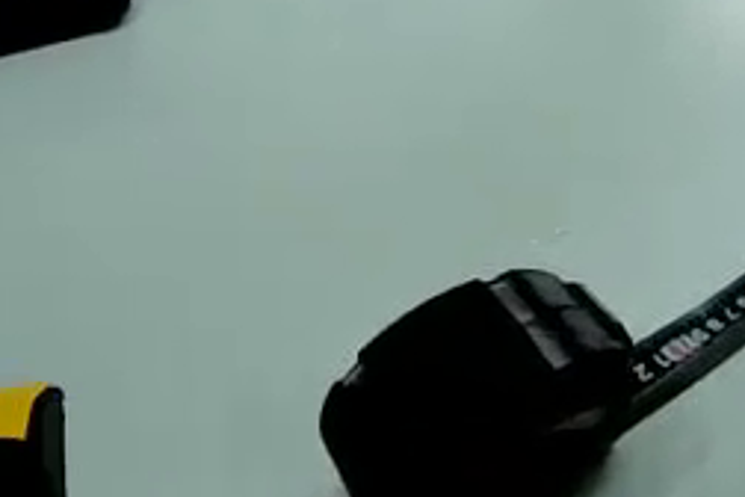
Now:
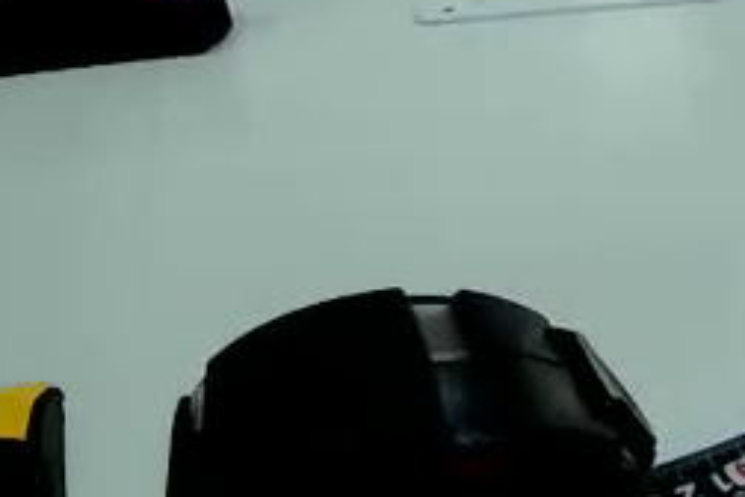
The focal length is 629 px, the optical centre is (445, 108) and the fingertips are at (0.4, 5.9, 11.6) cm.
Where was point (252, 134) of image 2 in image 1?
[174, 109]
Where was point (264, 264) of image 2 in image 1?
[221, 236]
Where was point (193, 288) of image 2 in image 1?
[161, 269]
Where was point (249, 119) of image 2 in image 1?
[169, 94]
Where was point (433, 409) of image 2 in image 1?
[535, 353]
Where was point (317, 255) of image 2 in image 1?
[269, 221]
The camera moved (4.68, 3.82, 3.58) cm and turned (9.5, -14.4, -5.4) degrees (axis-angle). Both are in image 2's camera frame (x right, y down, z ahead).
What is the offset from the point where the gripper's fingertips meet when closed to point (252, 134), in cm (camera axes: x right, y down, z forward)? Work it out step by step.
Match in image 1: (174, 109)
Lens distortion: too large to triangulate
Depth by eye ~ 33.3 cm
Right of the camera ~ -10.6 cm
Down from the camera ~ 1.5 cm
From the fingertips = (right, down, depth) - fingertips = (-10.6, 1.5, 33.3) - (0.4, 5.9, 11.6) = (-11.0, -4.4, 21.7) cm
Between the fingers? no
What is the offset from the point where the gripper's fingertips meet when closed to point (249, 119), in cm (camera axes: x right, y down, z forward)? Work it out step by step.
Match in image 1: (169, 94)
Lens distortion: too large to triangulate
Depth by eye ~ 35.0 cm
Right of the camera ~ -11.3 cm
Down from the camera ~ 0.7 cm
From the fingertips = (right, down, depth) - fingertips = (-11.3, 0.7, 35.0) - (0.4, 5.9, 11.6) = (-11.7, -5.2, 23.4) cm
Between the fingers? no
